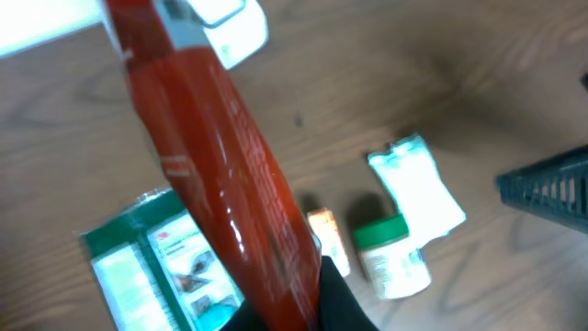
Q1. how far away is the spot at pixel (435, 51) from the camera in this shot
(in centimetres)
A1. 47.3

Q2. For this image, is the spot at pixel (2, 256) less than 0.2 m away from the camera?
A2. no

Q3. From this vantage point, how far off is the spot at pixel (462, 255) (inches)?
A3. 15.8

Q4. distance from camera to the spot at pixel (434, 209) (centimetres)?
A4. 39.0

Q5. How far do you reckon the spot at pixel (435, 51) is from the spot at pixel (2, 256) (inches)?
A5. 25.6

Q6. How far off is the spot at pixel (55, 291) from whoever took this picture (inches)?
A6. 13.6

